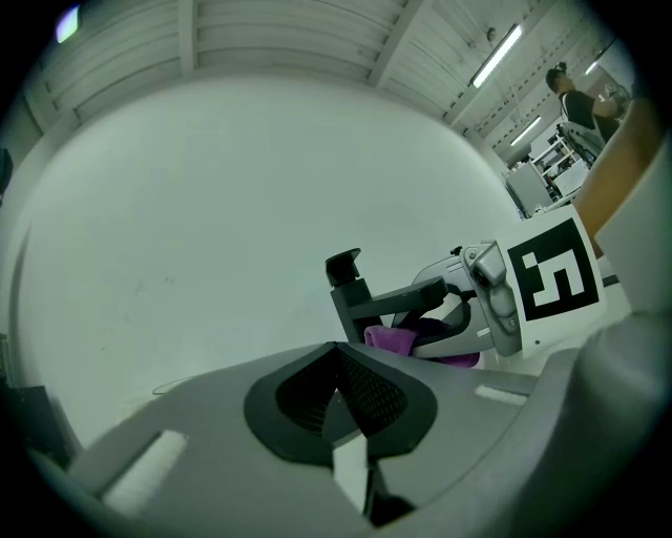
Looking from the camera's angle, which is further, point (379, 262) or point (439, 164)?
point (439, 164)

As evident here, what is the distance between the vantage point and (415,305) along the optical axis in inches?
4.45

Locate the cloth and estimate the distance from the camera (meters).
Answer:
[390, 338], 0.149 meters

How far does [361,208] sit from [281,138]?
12.08 inches

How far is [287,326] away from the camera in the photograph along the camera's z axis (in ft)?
0.75

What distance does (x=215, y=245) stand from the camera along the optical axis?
23.1 centimetres

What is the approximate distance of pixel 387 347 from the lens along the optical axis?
0.483ft

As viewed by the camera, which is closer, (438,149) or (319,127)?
(319,127)

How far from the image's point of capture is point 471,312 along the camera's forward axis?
0.378 feet

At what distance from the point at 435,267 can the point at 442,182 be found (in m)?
0.60

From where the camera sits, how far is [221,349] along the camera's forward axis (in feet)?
0.61

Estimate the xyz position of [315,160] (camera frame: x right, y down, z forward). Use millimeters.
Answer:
(-55, -272, 358)

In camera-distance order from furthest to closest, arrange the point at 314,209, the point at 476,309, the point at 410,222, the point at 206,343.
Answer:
the point at 410,222
the point at 314,209
the point at 206,343
the point at 476,309

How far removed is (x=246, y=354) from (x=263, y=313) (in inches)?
2.64

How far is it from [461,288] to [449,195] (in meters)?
0.58

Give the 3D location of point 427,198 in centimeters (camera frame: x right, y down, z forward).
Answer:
(29.3, -22.3, 44.9)

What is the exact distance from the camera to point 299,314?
241 millimetres

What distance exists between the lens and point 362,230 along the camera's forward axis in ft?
1.08

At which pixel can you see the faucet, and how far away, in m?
[351,287], 0.203 m
